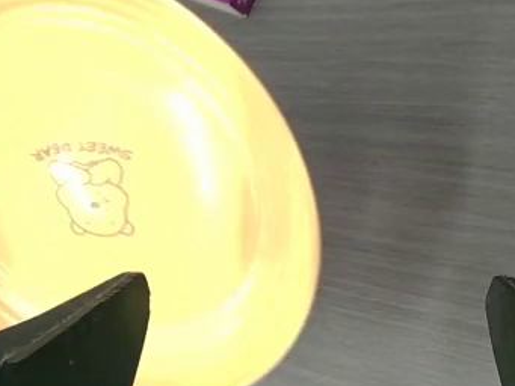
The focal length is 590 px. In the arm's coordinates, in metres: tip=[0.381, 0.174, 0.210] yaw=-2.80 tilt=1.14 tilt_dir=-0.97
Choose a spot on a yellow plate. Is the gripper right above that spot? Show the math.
Yellow plate: at (79, 137)
Spot straight below the gripper: (495, 310)
Error right in the picture ≈ -0.114 m
Error up in the picture ≈ 0.062 m
Picture right, in the arm's axes = (cos(yaw), sin(yaw)) = (cos(-2.80), sin(-2.80)) = (-0.942, -0.335)
Picture up, in the arm's axes = (-sin(yaw), cos(yaw)) = (0.335, -0.942)
Move = error right · picture right + error up · picture up = -0.114 · (-0.942, -0.335) + 0.062 · (0.335, -0.942) = (0.128, -0.020) m
Target = tip + move = (0.381, 0.174) + (0.128, -0.020) = (0.509, 0.154) m
Length of the move = √(0.128² + (-0.020)²) = 0.130 m
Lined up (within 0.02 m)? 0.130 ≥ 0.02, so no
